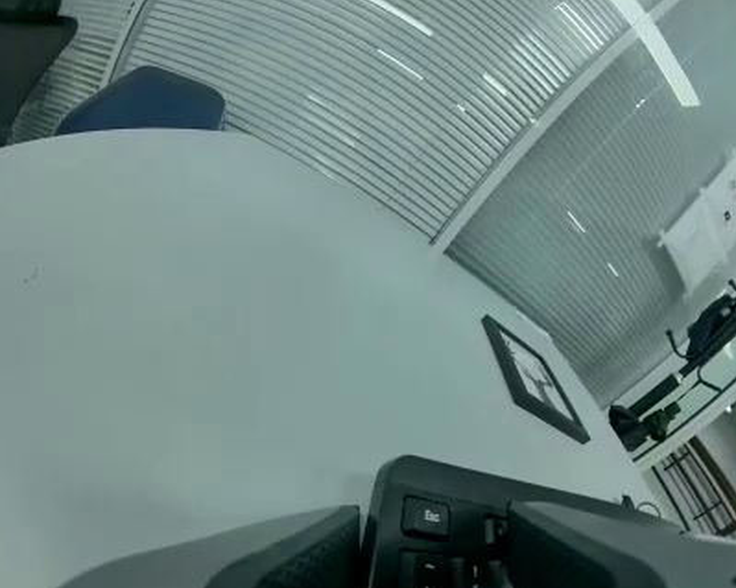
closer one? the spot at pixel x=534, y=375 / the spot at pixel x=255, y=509 the spot at pixel x=255, y=509
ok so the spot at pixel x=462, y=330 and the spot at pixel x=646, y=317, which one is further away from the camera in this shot the spot at pixel x=646, y=317
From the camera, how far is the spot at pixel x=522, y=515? 6.9 cm
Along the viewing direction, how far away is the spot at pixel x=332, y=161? 68.4 cm
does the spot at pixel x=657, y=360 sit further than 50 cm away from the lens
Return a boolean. true
